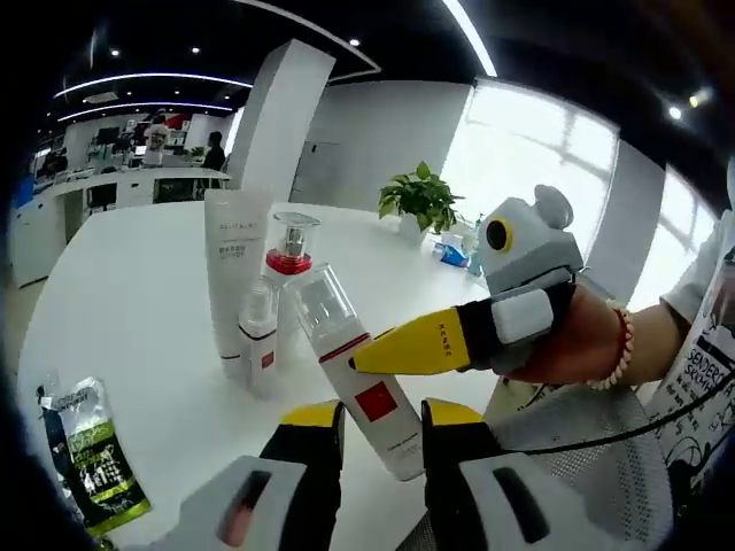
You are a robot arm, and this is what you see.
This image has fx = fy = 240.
how much further back is the point at column 269, row 362 compared to the bottle at column 357, row 378
Report lengths in cm.
9 cm.

Range to the tube at column 233, row 266? Report lengths in cm.
17 cm.

What is the true 3D distance from the point at column 458, row 240 to the tube at column 233, row 266? Report lengths in cm.
104 cm.

The point at column 411, row 449 and the point at column 269, row 362: distance? Report lengths in cm.
15 cm.

